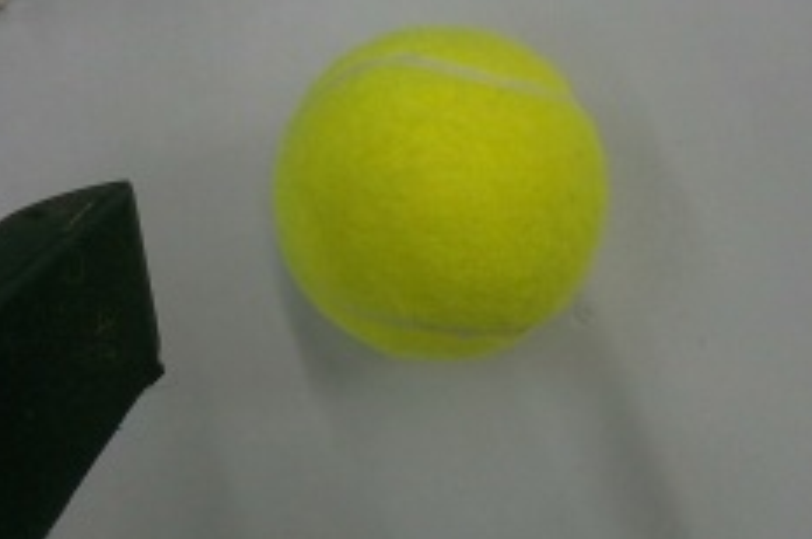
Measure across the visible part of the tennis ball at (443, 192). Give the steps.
Actual size ≈ 6.2 cm
Endpoints: (274, 192), (607, 192)
Size in the image = 607 − 274 = 333 px
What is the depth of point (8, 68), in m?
0.196
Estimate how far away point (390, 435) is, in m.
0.176
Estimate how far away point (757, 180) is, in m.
0.193
